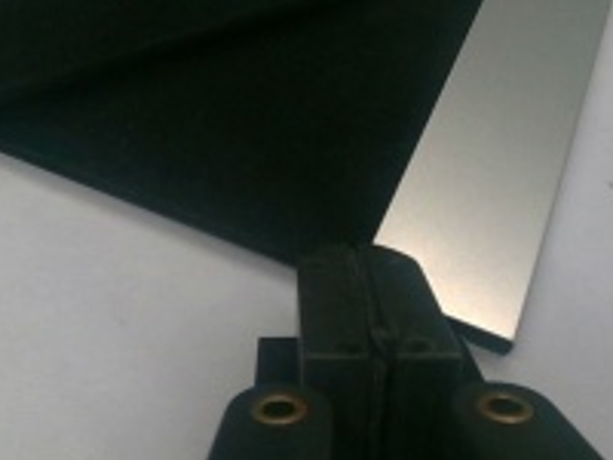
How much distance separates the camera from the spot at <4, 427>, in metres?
The depth is 0.105 metres.
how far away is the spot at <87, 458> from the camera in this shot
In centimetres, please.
10.3 centimetres.
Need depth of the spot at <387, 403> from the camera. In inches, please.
2.9 inches.
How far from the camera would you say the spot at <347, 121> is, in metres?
I'd say 0.142 metres.
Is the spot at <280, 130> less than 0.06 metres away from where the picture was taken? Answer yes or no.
no
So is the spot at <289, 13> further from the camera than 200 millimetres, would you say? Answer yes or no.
no
